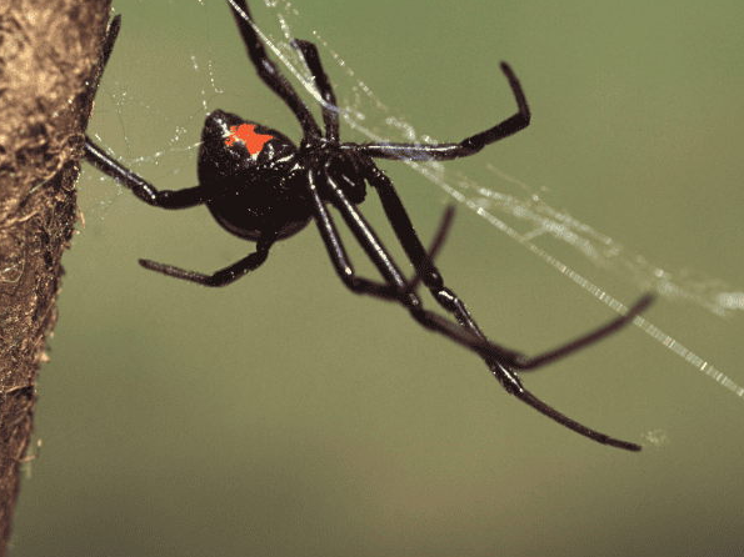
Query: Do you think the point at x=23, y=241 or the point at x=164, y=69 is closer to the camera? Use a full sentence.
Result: Of the point at x=23, y=241 and the point at x=164, y=69, nearest the camera position is the point at x=23, y=241.
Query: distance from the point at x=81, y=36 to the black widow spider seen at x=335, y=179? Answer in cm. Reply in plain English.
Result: Straight-line distance, the point at x=81, y=36 to the black widow spider seen at x=335, y=179: 2.2 cm.
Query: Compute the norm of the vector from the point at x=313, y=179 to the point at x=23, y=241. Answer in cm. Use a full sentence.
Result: The 3D distance between the point at x=313, y=179 and the point at x=23, y=241 comes to 1.9 cm.
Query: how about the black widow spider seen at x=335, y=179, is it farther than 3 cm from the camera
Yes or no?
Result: Yes
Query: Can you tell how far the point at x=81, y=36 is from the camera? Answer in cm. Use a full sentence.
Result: In camera coordinates, the point at x=81, y=36 has a depth of 3.8 cm.
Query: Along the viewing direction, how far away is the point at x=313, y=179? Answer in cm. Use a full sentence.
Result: In camera coordinates, the point at x=313, y=179 has a depth of 5.6 cm.
